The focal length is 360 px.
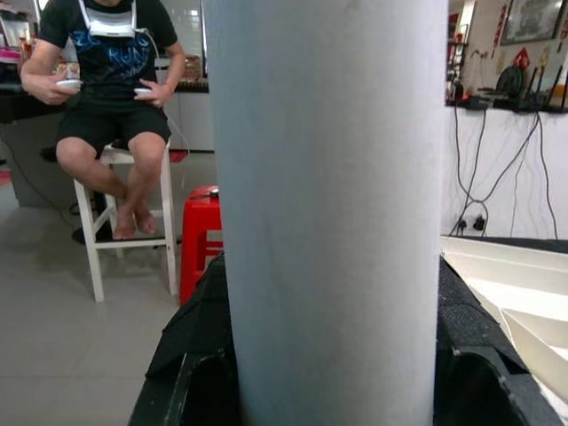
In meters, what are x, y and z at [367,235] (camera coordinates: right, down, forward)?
(0.013, 0.004, 0.053)

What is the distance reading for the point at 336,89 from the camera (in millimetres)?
53

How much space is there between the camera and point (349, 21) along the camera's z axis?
50mm

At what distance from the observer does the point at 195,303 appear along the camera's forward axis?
69 mm

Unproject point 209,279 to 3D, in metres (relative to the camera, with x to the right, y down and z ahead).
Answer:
(-0.015, 0.014, 0.073)

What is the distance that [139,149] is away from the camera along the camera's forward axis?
1263 millimetres

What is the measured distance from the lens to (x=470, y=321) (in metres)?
0.063

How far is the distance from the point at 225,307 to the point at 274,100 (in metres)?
0.038

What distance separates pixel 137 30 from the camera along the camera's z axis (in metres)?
1.209

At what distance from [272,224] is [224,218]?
1.0cm

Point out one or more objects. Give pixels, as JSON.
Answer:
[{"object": "seated person", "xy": [111, 90]}]

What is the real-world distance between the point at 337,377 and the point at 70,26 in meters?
1.436

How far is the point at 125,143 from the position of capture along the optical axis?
1328 mm

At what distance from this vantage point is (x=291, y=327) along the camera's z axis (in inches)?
2.15
